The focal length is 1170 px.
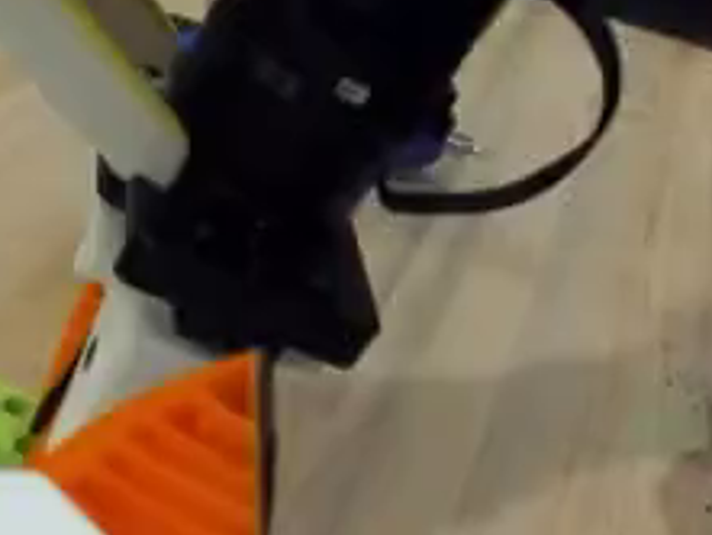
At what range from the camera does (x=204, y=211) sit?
0.276 meters

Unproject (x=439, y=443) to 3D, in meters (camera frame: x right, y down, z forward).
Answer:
(0.032, 0.067, 0.449)

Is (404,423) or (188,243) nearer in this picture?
(188,243)

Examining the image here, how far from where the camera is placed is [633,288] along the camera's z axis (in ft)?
1.931

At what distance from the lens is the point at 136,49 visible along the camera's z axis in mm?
286

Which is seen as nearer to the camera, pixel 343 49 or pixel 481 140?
pixel 343 49

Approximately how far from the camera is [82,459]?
0.130 m

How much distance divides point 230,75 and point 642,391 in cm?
30.4

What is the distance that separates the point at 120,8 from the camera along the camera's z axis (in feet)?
0.924

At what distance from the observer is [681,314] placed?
0.578m

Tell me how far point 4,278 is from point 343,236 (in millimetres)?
223

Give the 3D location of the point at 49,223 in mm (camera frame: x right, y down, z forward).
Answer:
(-136, -19, 511)

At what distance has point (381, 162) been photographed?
0.283 metres

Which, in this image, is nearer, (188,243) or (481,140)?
(188,243)

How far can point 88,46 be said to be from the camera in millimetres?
251

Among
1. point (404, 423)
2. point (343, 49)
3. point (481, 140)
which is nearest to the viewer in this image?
point (343, 49)

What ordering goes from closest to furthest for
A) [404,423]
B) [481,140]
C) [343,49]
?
[343,49]
[404,423]
[481,140]

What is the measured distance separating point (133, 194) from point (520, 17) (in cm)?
67.1

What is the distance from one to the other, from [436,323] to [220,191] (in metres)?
0.254

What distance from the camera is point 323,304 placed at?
27.7 cm

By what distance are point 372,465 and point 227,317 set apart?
17.3 cm

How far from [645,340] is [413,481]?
0.560ft

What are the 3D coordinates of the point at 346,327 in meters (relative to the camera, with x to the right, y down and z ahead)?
(-0.003, 0.014, 0.280)
